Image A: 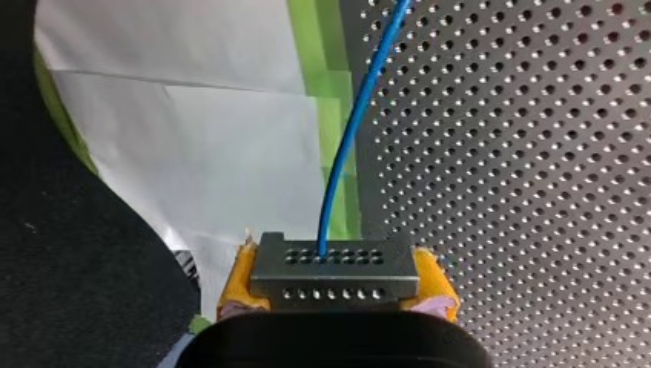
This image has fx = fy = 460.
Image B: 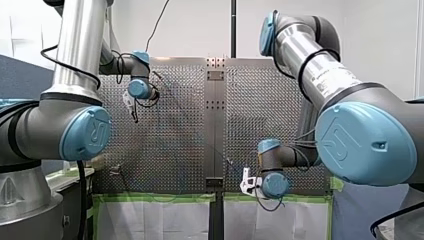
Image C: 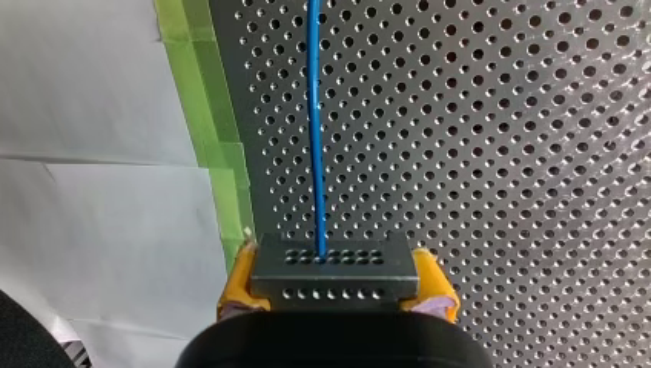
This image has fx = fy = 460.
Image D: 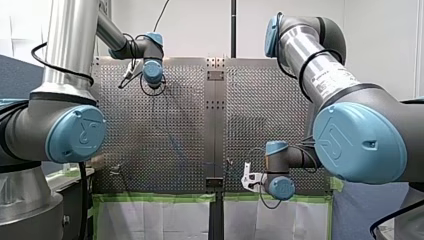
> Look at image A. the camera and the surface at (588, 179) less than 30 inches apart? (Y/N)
Y
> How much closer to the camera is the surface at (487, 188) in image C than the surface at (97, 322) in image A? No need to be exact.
9 inches
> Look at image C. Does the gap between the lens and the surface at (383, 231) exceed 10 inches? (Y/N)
Y
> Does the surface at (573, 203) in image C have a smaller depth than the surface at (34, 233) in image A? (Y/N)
Y
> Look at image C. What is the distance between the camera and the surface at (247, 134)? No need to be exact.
17 inches
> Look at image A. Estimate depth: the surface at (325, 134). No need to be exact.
19 inches
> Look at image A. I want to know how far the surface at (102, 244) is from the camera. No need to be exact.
26 inches
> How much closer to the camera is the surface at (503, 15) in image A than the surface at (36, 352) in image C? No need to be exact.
11 inches
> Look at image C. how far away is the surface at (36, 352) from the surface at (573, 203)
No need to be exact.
27 inches
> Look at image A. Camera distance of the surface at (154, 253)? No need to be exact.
28 inches
